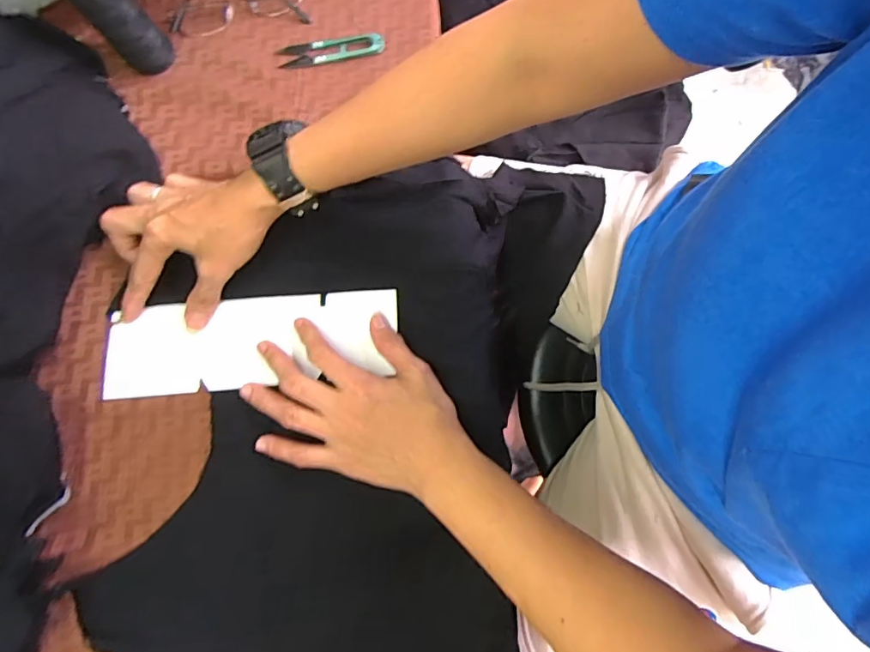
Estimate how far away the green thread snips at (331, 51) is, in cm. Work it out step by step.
Opposite edges: (280, 59), (385, 43)
Physical size ≈ 10.3 cm
Apparent size = sqrt((385 - 280)^2 + (59 - 43)^2) = 106 px
Focal length ≈ 490 px
Distance = focal length * physical size / apparent size = 490 * 10.3 / 106 = 47.6 cm
